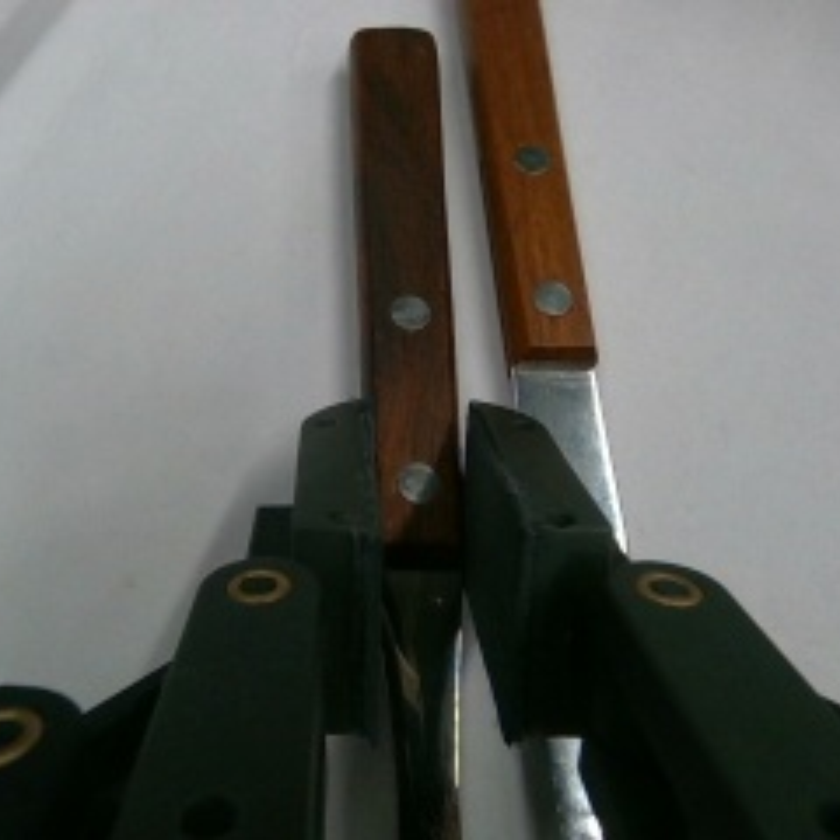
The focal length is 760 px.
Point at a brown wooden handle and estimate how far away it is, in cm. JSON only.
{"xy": [523, 159], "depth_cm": 12.4}
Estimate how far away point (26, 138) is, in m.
0.135
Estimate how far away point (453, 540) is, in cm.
8.7
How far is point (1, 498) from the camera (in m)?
0.109
